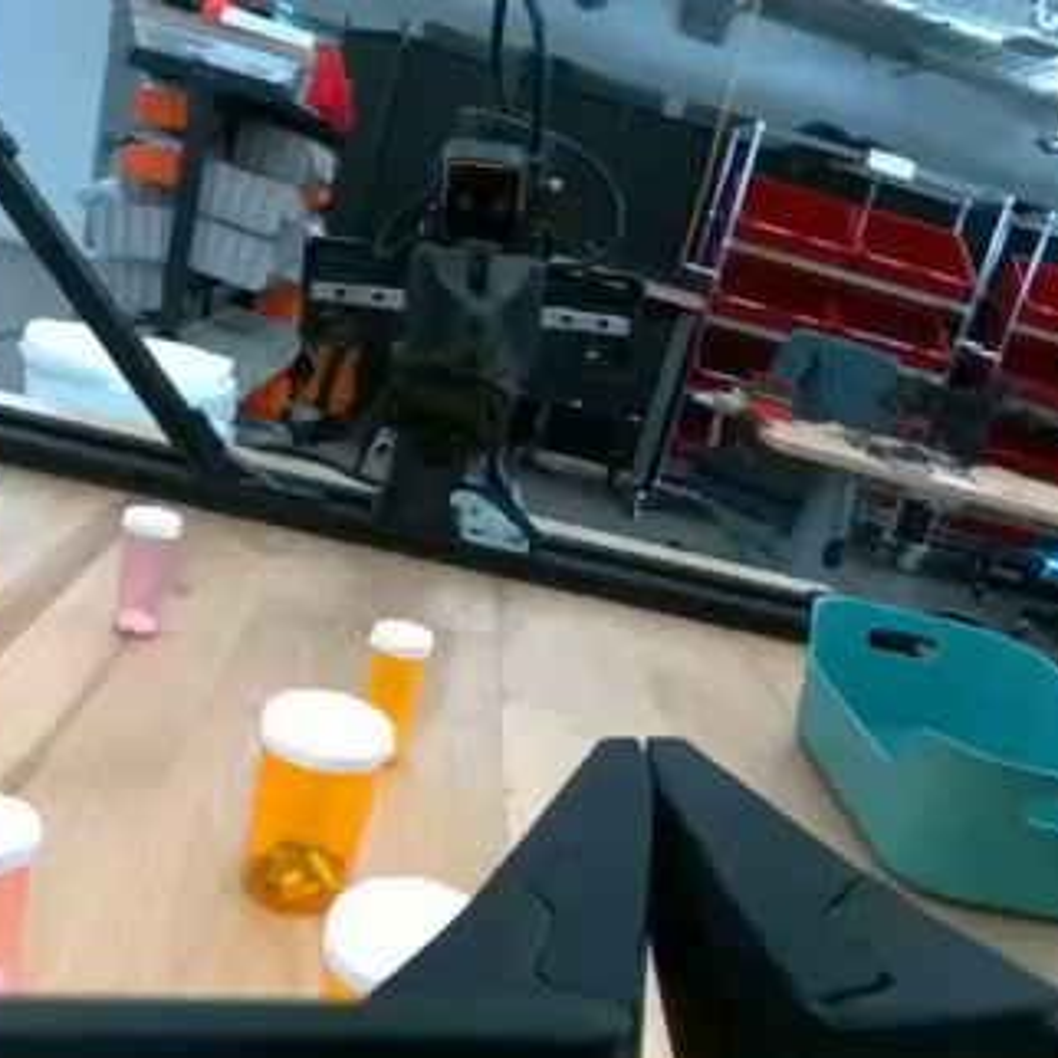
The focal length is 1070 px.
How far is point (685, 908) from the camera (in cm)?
8.3
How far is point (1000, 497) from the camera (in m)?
2.372
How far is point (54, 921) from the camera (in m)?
0.333
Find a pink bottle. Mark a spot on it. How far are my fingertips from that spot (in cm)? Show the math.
Where the fingertips would meet: pixel (638, 777), depth ≈ 10.9 cm
Pink bottle: pixel (152, 524), depth ≈ 51.5 cm
Forward = object depth - fingertip depth = 51.5 - 10.9 = 40.6 cm
Right of the fingertips ≈ -19.6 cm
Down from the fingertips ≈ -5.3 cm
Distance = √(forward² + right² + down²) = √(40.6² + (-19.6)² + (-5.3)²) = 45.4 cm
